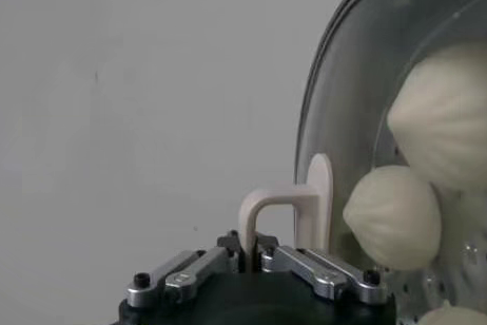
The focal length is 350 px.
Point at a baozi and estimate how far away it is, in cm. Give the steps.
Position in the image: (391, 212)
Opposite edges: (368, 173), (425, 264)
Span in pixels = sqrt((425 - 368)**2 + (264 - 173)**2) = 107 px
True span ~ 7.1 cm
Distance = focal length * true span / span in pixels = 350 * 7.1 / 107 = 23.2 cm
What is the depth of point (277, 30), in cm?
48.9
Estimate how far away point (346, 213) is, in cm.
26.1
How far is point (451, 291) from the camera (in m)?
0.219
